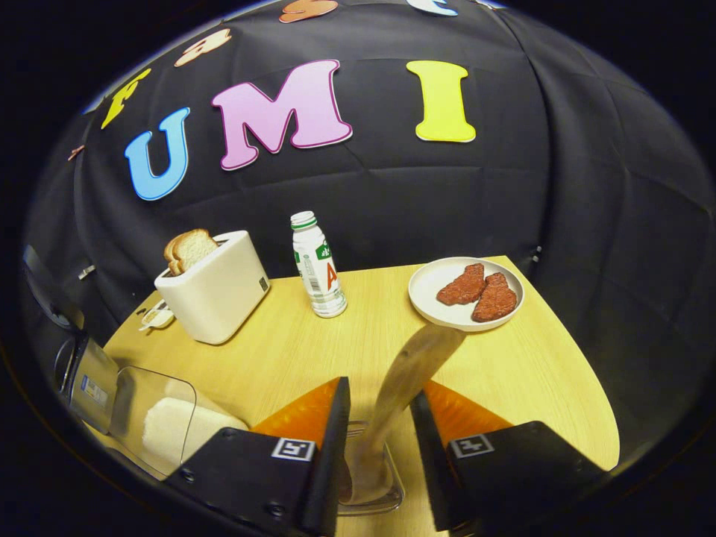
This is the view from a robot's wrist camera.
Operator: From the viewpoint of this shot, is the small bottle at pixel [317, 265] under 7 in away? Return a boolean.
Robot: False
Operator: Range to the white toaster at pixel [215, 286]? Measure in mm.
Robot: 372 mm, roughly.
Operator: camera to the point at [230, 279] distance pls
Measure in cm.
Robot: It's about 41.6 cm away.
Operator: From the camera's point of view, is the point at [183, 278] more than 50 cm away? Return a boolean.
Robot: False
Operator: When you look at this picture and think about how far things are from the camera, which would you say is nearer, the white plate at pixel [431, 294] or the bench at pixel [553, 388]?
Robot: Looks like the bench.
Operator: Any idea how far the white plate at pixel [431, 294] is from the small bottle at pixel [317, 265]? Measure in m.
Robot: It comes to 0.210 m.
